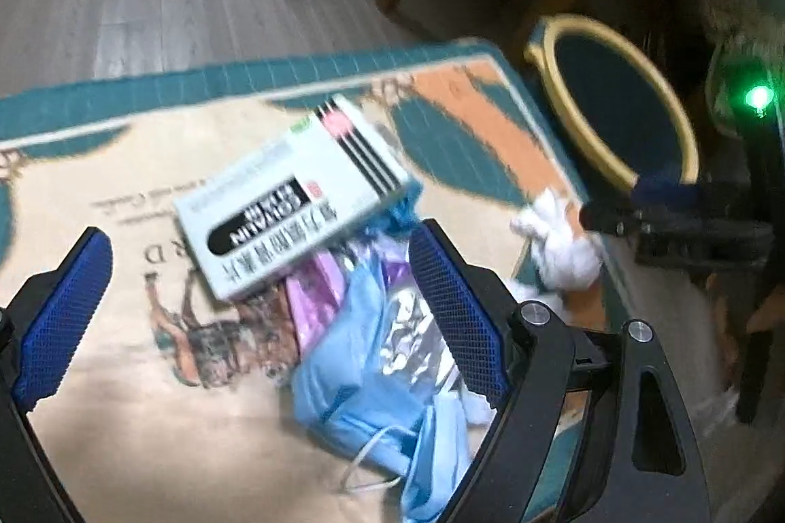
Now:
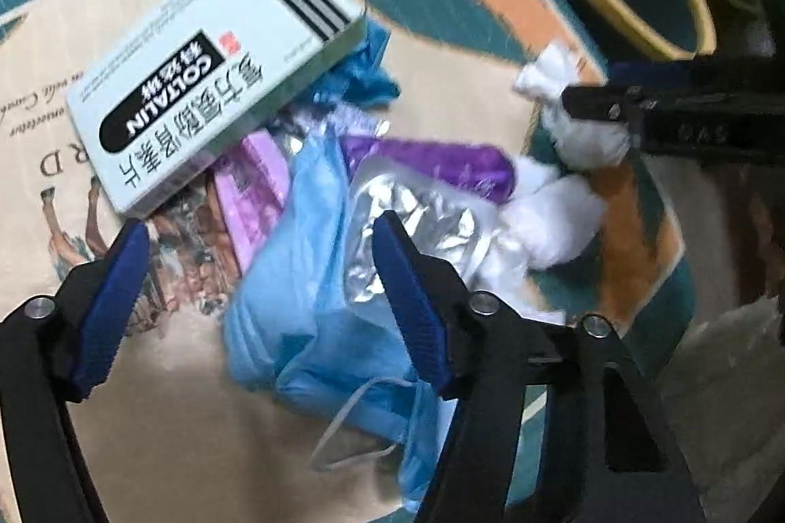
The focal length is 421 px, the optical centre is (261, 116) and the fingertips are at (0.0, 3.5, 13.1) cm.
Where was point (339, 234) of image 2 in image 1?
[380, 325]
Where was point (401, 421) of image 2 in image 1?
[405, 460]
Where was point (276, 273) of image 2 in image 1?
[339, 346]
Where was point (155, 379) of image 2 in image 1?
[222, 422]
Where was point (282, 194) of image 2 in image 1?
[339, 296]
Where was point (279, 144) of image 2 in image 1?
[338, 262]
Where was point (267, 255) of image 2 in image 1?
[331, 335]
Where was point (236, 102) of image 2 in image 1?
[316, 232]
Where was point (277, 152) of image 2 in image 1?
[336, 267]
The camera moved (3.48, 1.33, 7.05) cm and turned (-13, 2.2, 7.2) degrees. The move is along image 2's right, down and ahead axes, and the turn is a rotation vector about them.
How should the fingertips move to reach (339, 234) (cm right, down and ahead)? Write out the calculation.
Match in image 1: (380, 325)
Lens distortion: too large to triangulate
Depth ≈ 13.2 cm
Right of the camera ≈ 2.6 cm
Down from the camera ≈ 3.9 cm
From the fingertips = (right, down, depth) - fingertips = (2.6, 3.9, 13.2) - (0.0, 3.5, 13.1) = (2.6, 0.4, 0.1) cm
Would closing now pinch that exact spot? maybe
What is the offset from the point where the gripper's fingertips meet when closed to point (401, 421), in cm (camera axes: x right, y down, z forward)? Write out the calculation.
Match in image 1: (405, 460)
Lens distortion: too large to triangulate
Depth ≈ 12.3 cm
Right of the camera ≈ 5.3 cm
Down from the camera ≈ 11.7 cm
From the fingertips = (right, down, depth) - fingertips = (5.3, 11.7, 12.3) - (0.0, 3.5, 13.1) = (5.3, 8.2, -0.8) cm
Would closing now pinch that exact spot? no
